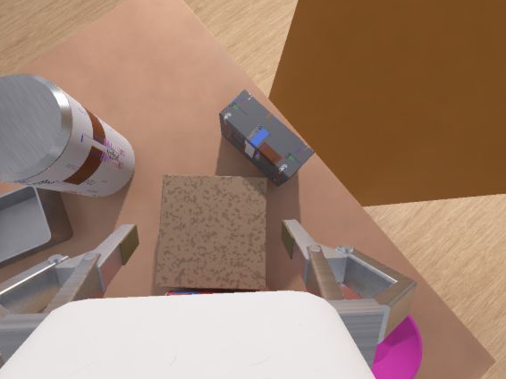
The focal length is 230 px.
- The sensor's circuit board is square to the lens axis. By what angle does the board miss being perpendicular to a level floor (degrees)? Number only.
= 81
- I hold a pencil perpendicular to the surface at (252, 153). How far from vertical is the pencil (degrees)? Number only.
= 90
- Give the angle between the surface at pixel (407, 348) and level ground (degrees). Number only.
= 59
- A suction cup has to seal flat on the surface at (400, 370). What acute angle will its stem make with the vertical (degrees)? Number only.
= 60
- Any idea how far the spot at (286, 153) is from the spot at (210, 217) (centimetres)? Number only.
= 9
